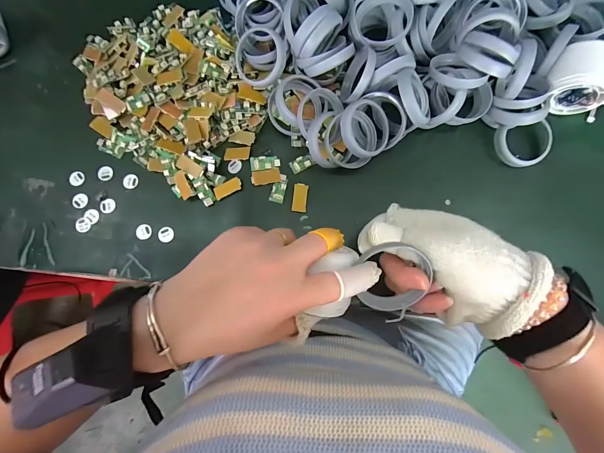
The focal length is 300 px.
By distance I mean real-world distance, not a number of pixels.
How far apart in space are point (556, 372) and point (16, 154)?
0.592 m

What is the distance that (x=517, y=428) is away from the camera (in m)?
0.411

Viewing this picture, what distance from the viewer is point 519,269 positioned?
211 millimetres

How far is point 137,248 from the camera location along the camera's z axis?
1.115ft

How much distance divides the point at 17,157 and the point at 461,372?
670 mm

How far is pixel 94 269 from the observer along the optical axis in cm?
33.6

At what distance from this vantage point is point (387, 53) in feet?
1.135

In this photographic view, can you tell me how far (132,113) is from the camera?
1.174ft

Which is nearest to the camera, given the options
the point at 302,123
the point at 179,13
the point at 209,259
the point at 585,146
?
the point at 209,259

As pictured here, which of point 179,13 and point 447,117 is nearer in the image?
point 447,117

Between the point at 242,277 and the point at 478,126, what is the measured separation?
0.322 metres

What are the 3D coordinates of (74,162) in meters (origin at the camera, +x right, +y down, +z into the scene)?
(-0.270, -0.076, 0.360)

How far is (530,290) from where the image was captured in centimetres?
20.8

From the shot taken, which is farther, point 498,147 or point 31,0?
point 31,0

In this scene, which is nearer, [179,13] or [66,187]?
[66,187]

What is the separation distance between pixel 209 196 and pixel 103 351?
0.204 m

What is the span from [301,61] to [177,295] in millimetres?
276

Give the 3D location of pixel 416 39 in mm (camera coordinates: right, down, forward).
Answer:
(126, -205, 333)

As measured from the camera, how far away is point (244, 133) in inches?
13.79

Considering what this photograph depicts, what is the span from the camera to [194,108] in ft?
1.162

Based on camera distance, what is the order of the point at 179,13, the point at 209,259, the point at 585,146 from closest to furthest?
the point at 209,259 → the point at 585,146 → the point at 179,13

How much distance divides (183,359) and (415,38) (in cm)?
38.2

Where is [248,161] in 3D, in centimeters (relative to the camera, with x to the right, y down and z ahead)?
(-6.0, -7.4, 34.1)
